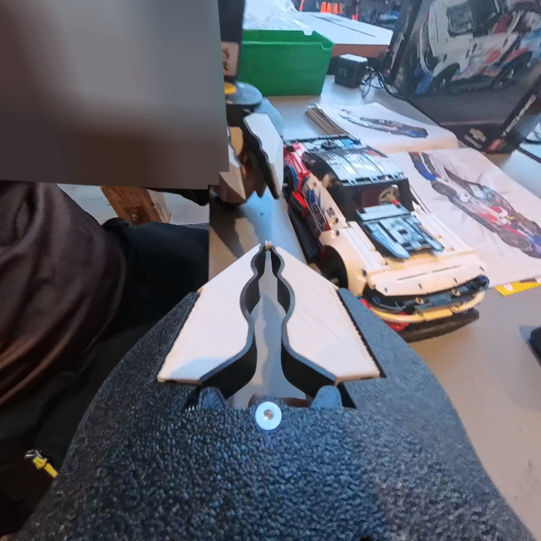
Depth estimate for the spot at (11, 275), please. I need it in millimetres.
approximately 208 millimetres

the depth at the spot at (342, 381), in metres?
approximately 0.06 metres

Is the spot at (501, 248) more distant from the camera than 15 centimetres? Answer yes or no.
yes

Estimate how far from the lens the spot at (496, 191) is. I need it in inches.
approximately 13 inches

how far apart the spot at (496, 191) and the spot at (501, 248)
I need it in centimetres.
approximately 13 centimetres

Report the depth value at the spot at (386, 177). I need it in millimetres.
approximately 233 millimetres

